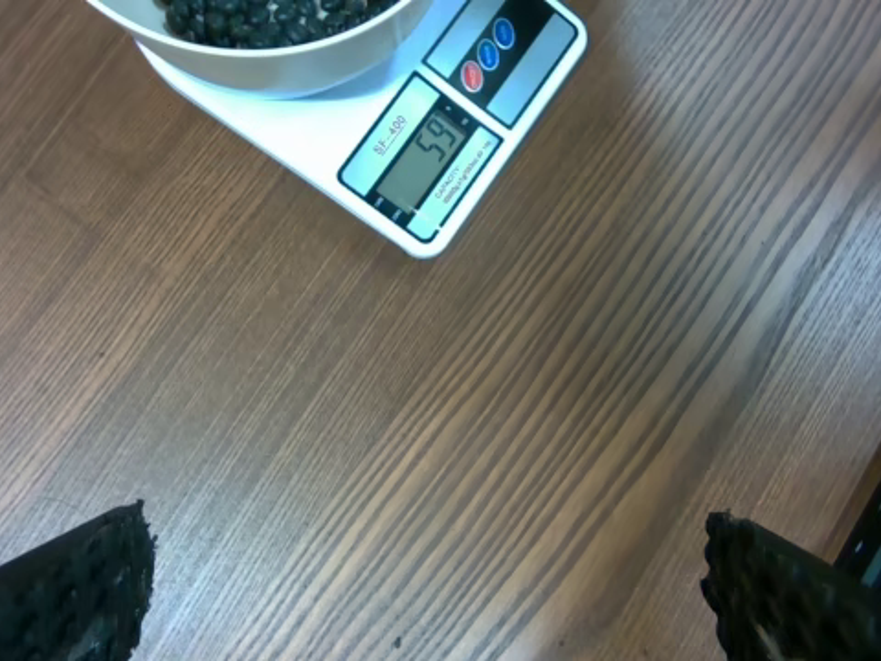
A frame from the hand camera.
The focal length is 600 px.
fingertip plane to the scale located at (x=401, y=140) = 23 cm
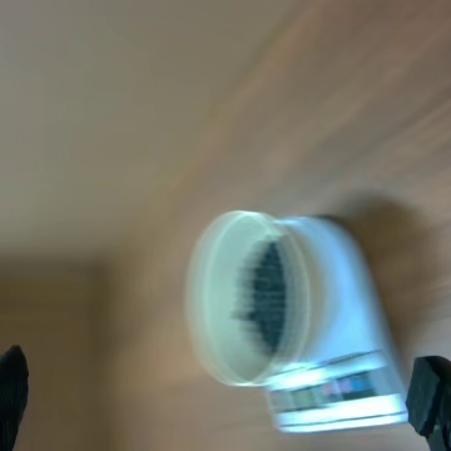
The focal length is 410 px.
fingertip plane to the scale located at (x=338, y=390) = 22 cm
